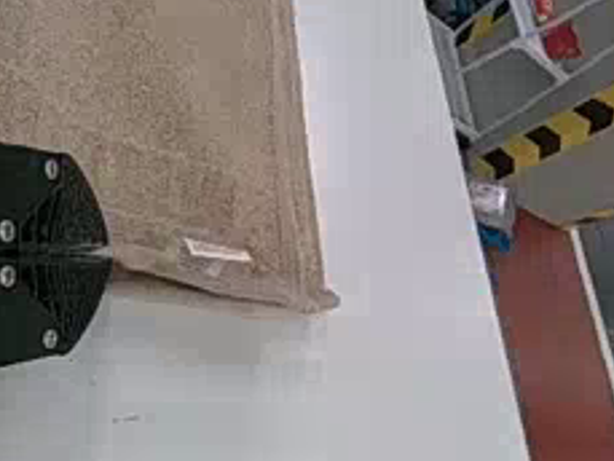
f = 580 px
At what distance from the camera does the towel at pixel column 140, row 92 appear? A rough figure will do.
It's roughly 0.26 meters from the lens.
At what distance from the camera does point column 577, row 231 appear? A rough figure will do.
It's roughly 2.95 meters from the lens.
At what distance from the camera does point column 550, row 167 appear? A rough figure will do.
It's roughly 2.23 meters from the lens.
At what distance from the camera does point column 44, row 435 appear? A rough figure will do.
It's roughly 0.19 meters from the lens.
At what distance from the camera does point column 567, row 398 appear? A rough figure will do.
It's roughly 2.19 meters from the lens.
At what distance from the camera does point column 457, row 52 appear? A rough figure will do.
It's roughly 2.49 meters from the lens.
